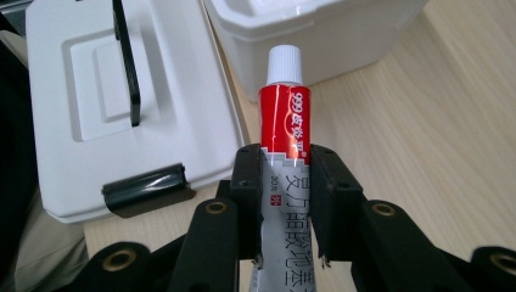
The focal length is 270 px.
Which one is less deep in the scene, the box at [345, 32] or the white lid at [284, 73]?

The white lid

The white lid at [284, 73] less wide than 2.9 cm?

Yes

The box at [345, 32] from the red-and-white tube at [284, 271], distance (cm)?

17.4 cm

